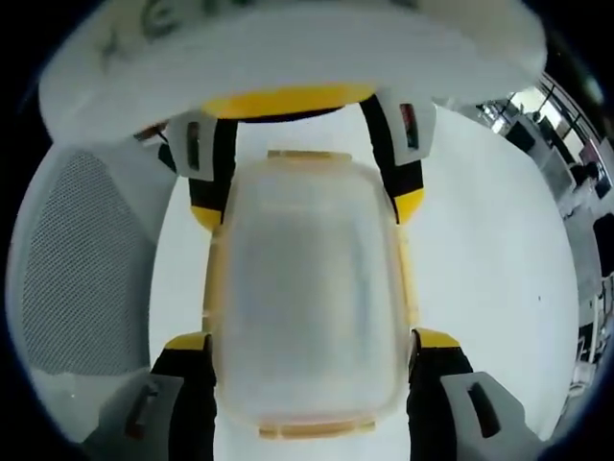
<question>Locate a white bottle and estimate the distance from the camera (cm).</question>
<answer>Not in the image</answer>
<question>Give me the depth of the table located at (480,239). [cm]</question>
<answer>21.0 cm</answer>
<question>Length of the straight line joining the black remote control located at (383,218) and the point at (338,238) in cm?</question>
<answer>Not in frame</answer>
